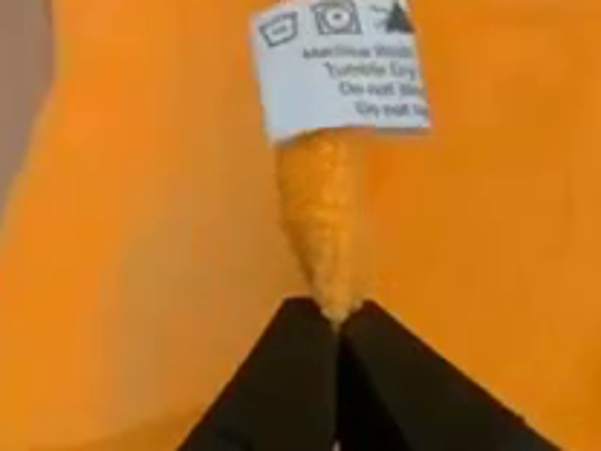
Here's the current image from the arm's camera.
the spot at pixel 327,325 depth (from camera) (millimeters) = 96
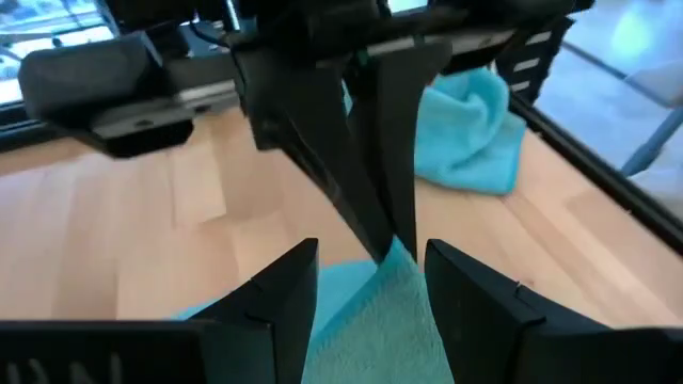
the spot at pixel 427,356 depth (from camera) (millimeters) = 228
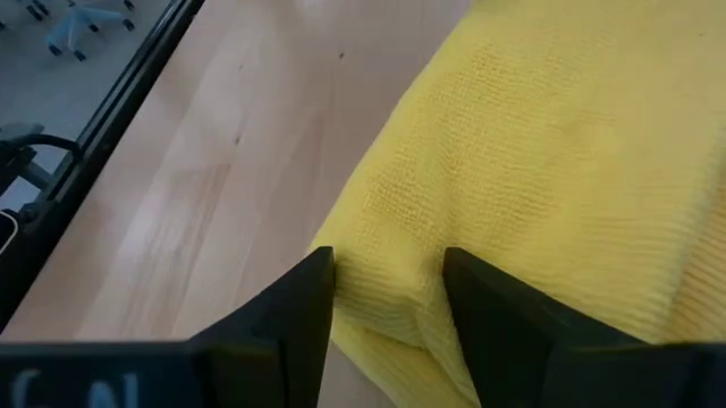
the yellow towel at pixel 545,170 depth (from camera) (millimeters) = 122
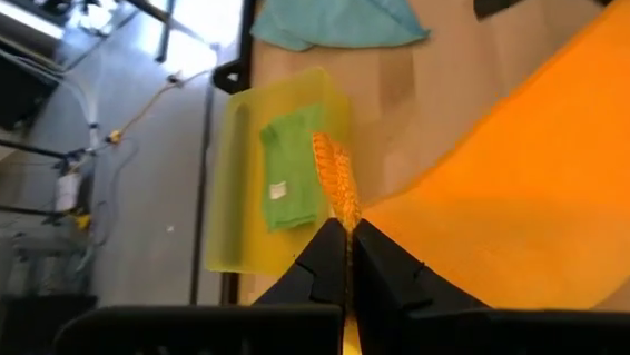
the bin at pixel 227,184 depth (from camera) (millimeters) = 544
